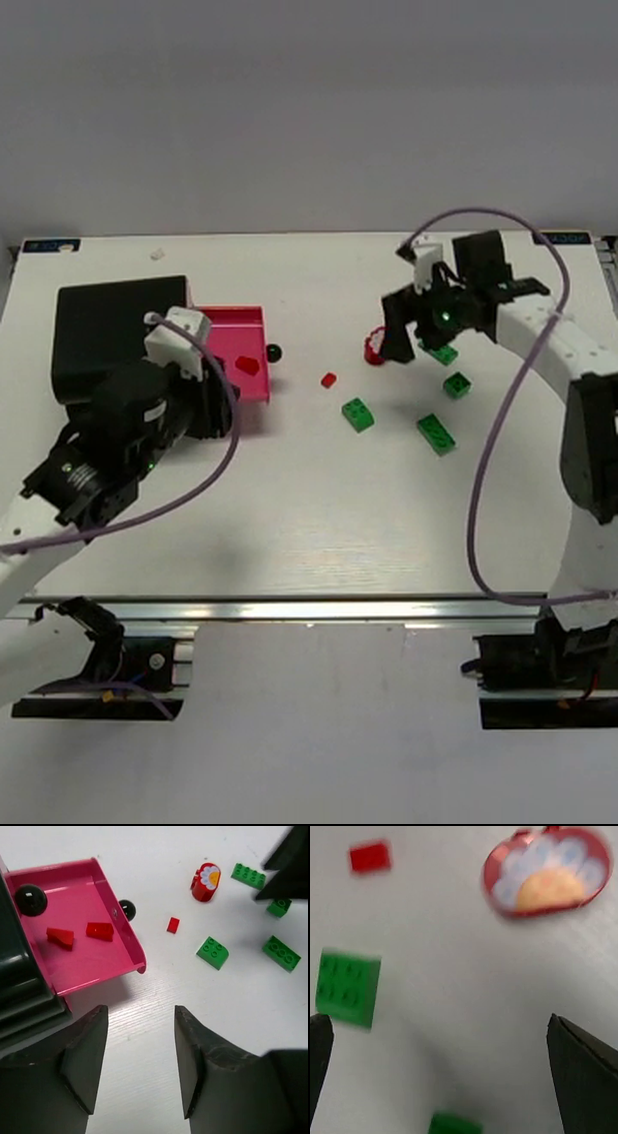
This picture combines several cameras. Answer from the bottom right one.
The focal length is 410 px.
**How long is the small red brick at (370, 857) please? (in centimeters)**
Around 2.6 centimeters long.

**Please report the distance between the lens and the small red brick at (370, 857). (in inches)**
I'd estimate 9.6 inches.

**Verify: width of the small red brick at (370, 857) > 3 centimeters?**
no

